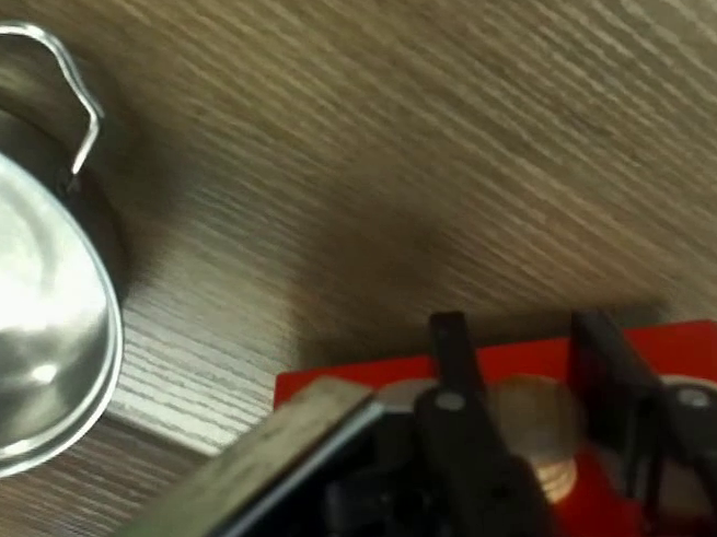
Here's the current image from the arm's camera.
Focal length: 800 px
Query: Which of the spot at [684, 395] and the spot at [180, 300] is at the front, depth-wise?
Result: spot at [684, 395]
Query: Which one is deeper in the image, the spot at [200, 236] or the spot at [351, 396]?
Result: spot at [200, 236]
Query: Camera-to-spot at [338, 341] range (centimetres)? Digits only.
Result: 22.4
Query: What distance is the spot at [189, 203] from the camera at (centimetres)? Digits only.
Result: 20.3
